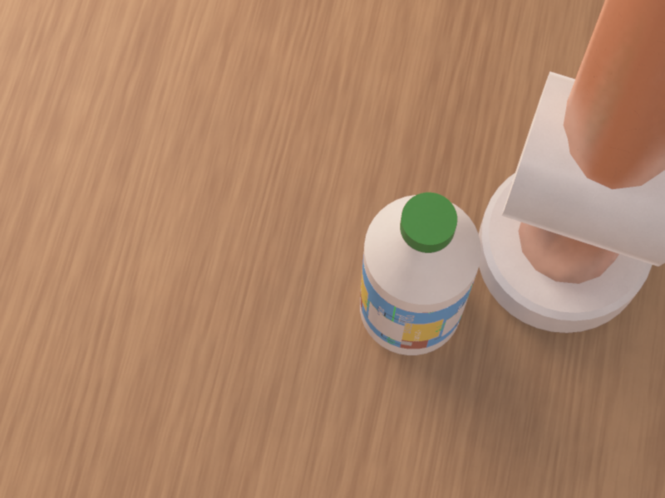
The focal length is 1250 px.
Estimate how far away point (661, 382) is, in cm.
79.3
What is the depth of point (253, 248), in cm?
82.2
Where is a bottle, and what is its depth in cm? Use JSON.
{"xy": [417, 272], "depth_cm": 68.2}
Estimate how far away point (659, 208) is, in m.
0.65
